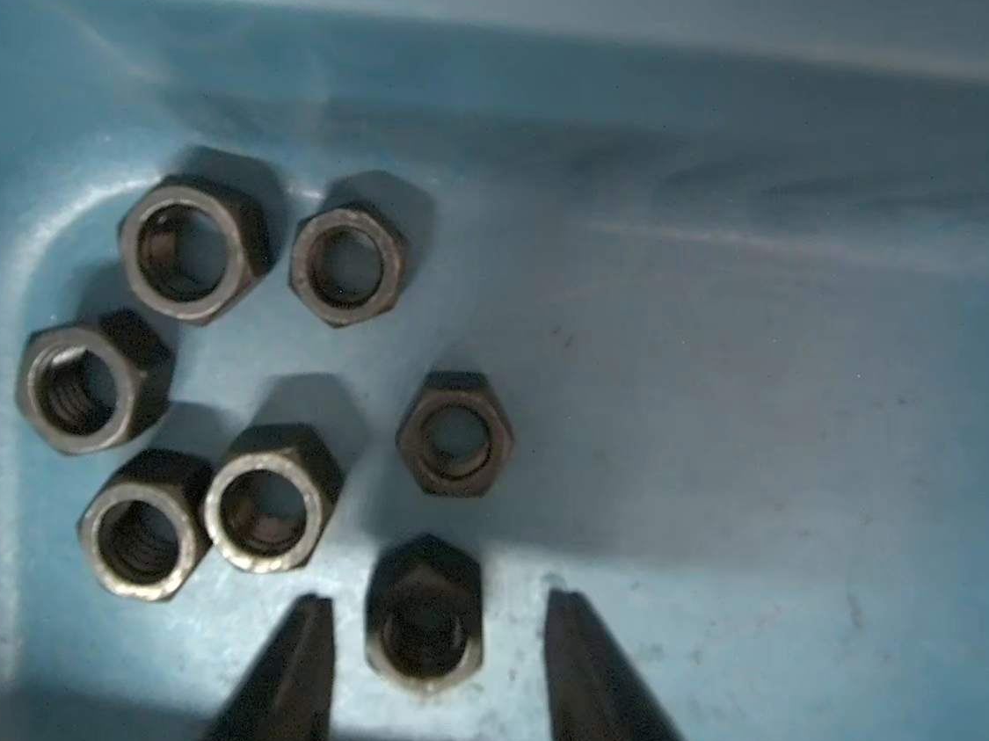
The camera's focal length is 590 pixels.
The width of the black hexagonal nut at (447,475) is two centimetres.
